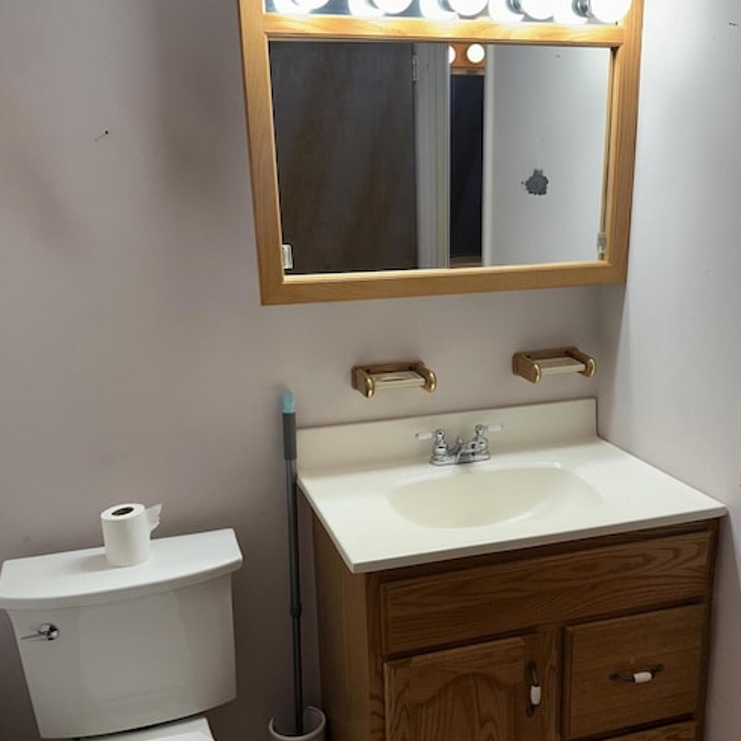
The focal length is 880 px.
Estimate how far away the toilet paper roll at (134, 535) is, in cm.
179.1
